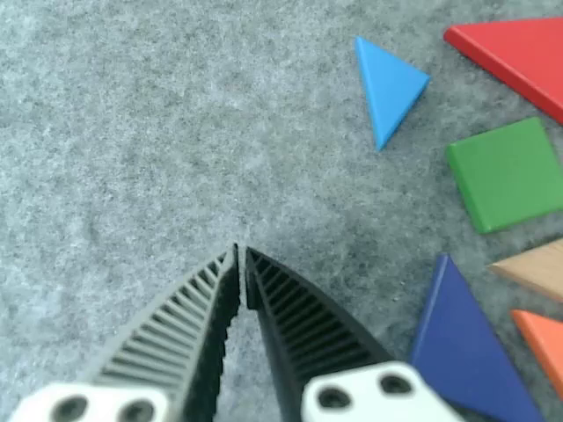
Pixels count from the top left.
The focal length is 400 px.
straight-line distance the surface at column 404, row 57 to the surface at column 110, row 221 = 13.0 centimeters.
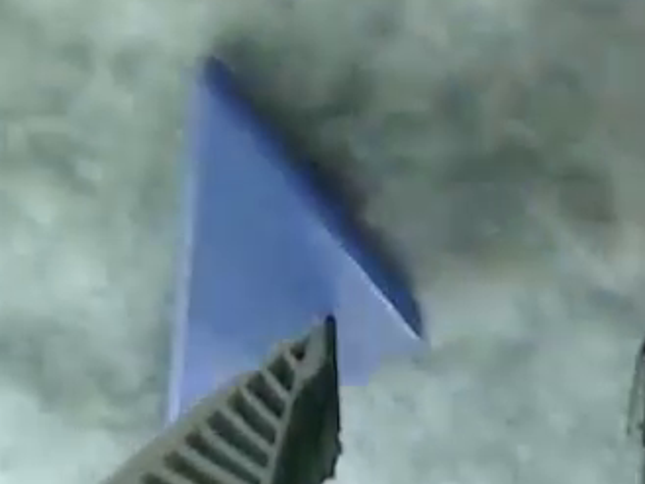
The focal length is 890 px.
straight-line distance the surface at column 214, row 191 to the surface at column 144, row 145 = 1.1 centimeters.
